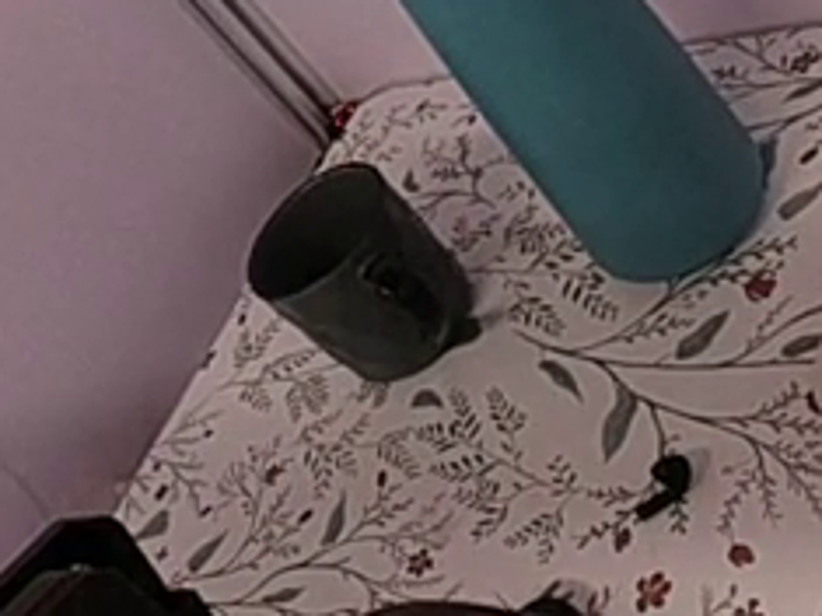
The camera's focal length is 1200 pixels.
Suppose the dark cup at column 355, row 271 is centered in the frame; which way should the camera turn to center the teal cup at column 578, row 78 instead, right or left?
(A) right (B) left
(A)
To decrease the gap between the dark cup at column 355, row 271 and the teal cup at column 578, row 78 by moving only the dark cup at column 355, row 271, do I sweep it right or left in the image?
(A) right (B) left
(A)
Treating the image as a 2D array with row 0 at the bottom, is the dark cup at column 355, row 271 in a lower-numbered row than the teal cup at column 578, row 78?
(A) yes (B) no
(A)
